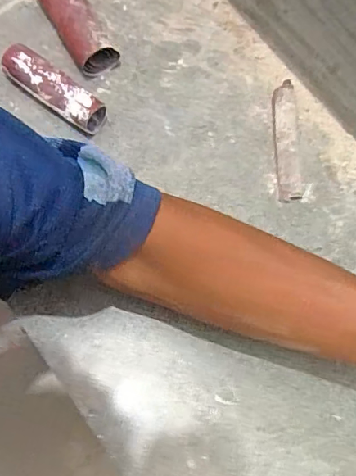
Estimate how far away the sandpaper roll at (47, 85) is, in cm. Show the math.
Opposite edges: (3, 53), (102, 124)
Actual size ~ 10.2 cm
Size in the image = sqrt((102 - 3)**2 + (124 - 53)**2) = 122 px
Focal length ~ 480 px
Depth = focal length * actual size / size in the image = 480 * 10.2 / 122 = 40.1 cm
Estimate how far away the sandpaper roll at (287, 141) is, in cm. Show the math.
Opposite edges: (280, 84), (292, 202)
Actual size ~ 9.8 cm
Size in the image = sqrt((292 - 280)**2 + (202 - 84)**2) = 119 px
Depth = focal length * actual size / size in the image = 480 * 9.8 / 119 = 39.5 cm
